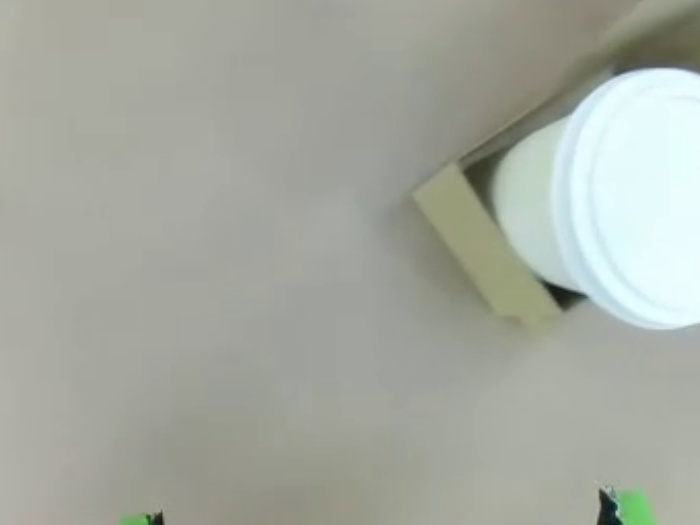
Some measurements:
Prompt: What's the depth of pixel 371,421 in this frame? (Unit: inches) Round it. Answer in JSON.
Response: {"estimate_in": 15}

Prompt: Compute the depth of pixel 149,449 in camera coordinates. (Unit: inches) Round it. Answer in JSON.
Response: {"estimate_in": 15}

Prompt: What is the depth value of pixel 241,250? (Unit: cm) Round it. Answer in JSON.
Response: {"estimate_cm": 39}

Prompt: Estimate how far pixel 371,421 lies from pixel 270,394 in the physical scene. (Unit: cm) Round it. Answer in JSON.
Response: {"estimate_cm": 6}

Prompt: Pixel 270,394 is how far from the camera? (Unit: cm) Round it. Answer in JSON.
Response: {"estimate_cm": 38}

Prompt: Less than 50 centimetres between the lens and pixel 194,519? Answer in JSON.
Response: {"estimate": true}

